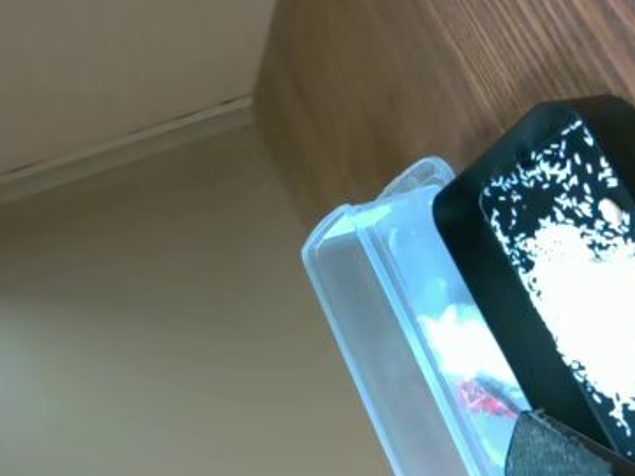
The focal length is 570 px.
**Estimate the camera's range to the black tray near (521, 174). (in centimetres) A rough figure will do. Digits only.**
44

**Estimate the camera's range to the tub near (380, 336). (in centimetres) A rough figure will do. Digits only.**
65

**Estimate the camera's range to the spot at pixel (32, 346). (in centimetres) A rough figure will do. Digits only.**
78

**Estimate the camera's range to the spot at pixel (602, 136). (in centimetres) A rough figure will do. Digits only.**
37

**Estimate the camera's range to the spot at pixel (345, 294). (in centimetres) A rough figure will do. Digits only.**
65

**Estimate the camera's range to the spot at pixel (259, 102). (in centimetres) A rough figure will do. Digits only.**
94

